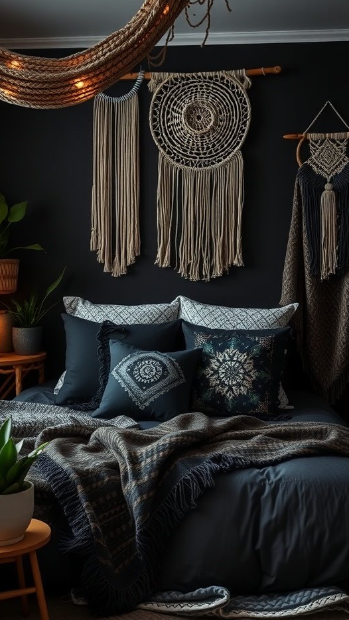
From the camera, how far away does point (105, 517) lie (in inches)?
93.3

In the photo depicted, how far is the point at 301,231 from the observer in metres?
4.07

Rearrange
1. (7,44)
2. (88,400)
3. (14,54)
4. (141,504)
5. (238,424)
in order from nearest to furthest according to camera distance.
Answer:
(14,54) < (141,504) < (238,424) < (88,400) < (7,44)

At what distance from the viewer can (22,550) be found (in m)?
1.79

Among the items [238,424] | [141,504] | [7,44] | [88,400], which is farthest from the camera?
[7,44]

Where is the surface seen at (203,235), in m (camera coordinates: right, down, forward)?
(0.18, -0.45, 4.18)

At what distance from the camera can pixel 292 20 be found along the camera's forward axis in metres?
3.89

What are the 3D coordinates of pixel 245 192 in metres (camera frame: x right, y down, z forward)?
(0.43, -0.71, 4.16)

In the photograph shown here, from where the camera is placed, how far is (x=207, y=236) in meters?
4.16

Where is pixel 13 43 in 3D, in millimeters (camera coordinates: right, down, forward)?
(-979, -1622, 4195)

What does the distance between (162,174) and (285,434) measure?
1.98 m

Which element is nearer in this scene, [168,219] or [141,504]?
[141,504]

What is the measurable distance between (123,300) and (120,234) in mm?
406

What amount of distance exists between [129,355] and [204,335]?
0.40 meters

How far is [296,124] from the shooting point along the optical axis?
13.5ft

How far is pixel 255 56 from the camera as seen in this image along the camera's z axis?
4.12m

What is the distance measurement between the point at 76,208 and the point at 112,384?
143cm

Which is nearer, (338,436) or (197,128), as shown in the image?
(338,436)

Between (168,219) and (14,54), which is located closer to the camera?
(14,54)

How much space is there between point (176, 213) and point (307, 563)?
8.01ft

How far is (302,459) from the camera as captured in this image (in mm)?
2561

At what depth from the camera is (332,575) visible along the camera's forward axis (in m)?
2.32

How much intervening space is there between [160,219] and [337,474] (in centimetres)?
220
